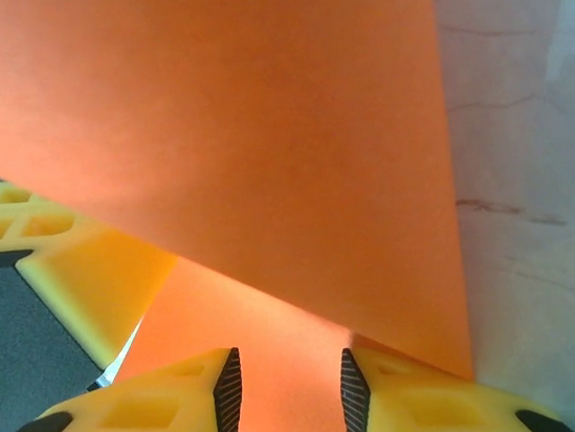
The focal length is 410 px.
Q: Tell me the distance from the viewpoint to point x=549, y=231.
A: 52 millimetres.
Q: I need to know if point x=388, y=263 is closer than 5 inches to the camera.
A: Yes.
